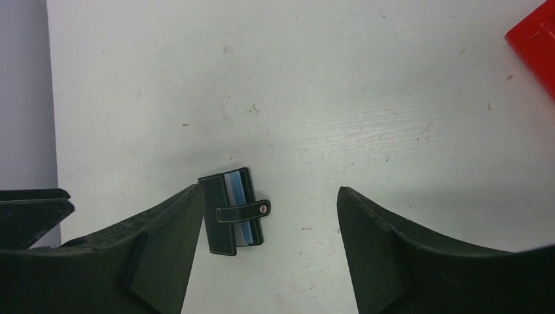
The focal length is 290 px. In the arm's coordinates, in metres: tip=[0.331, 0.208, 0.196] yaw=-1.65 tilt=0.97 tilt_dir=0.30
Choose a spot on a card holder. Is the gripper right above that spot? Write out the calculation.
Card holder: at (228, 216)
Spot straight below the gripper: (353, 172)
Gap right in the image ≈ -0.146 m
Gap up in the image ≈ -0.056 m
Image right, in the arm's axes = (cos(yaw), sin(yaw)) = (cos(-1.65), sin(-1.65)) = (-0.079, -0.997)
Image up, in the arm's axes = (-sin(yaw), cos(yaw)) = (0.997, -0.079)
Move = gap right · image right + gap up · image up = -0.146 · (-0.079, -0.997) + (-0.056) · (0.997, -0.079) = (-0.044, 0.150) m
Target = tip + move = (0.331, 0.208) + (-0.044, 0.150) = (0.287, 0.358) m
Length of the move = √((-0.044)² + 0.150²) = 0.156 m
Lined up (within 0.02 m)? 0.156 ≥ 0.02, so no
